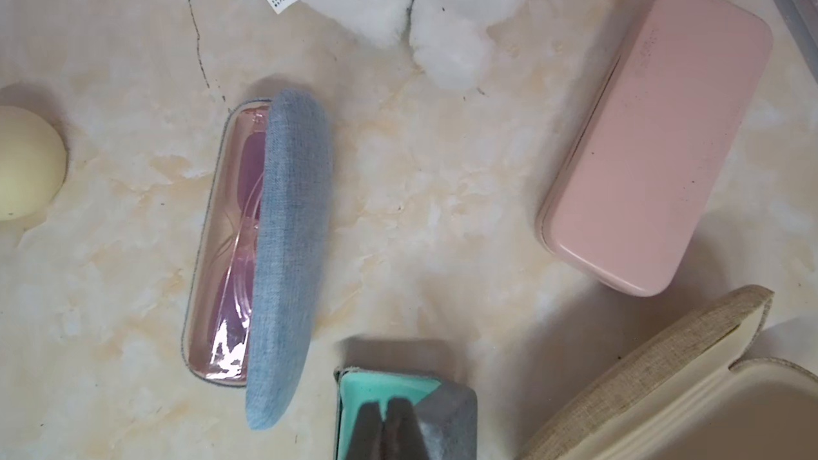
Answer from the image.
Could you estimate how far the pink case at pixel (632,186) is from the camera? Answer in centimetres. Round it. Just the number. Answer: 25
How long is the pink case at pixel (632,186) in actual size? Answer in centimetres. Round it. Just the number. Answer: 17
